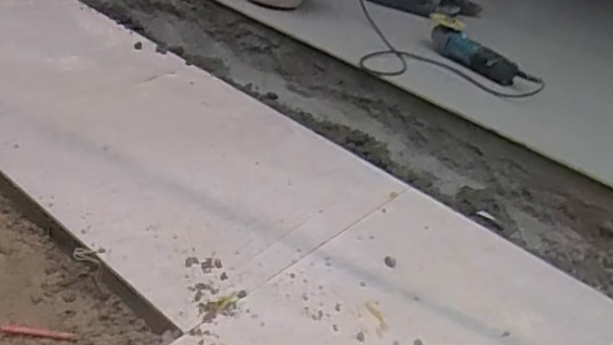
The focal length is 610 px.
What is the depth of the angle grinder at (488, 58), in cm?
153.9
